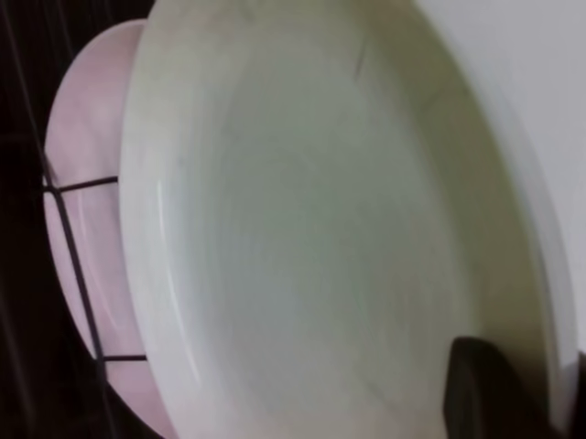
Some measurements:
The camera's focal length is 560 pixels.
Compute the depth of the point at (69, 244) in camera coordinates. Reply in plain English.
The point at (69, 244) sits about 295 millimetres away.

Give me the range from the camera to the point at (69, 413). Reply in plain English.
Somewhere near 298 millimetres.

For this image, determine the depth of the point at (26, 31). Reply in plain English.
Its depth is about 293 millimetres.

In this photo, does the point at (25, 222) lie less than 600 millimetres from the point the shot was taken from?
yes

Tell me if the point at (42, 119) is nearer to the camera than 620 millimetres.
yes

